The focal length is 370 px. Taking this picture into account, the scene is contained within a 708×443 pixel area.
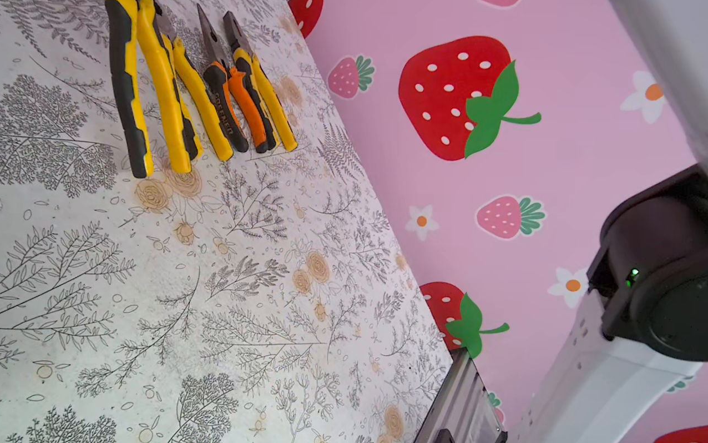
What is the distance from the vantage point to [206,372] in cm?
25.6

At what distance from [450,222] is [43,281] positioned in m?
0.566

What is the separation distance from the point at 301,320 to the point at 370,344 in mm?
117

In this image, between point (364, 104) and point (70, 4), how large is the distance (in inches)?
18.05

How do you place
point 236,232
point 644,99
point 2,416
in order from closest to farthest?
point 2,416, point 236,232, point 644,99

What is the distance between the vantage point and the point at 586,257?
575 mm

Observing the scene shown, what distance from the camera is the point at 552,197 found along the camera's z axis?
1.923 feet

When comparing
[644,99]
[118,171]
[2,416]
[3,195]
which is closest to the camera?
[2,416]

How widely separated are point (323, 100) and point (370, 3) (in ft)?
0.592

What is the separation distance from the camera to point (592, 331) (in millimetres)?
281

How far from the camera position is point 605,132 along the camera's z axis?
55.4 centimetres

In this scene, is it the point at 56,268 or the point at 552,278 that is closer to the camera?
the point at 56,268

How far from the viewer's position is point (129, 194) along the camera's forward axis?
269mm

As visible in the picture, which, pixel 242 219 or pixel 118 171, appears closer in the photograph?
pixel 118 171

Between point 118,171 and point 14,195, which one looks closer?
point 14,195

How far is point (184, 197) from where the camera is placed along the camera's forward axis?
308 millimetres

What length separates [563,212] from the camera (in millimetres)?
582

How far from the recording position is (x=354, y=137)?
70.0 centimetres

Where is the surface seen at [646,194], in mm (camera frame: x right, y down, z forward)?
(186, -14, 268)

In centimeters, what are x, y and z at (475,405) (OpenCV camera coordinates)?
(19.2, 28.0, 59.1)

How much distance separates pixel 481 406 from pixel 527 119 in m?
0.422

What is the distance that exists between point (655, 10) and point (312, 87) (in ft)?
1.531

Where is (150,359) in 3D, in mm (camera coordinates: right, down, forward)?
(-138, 87, 228)
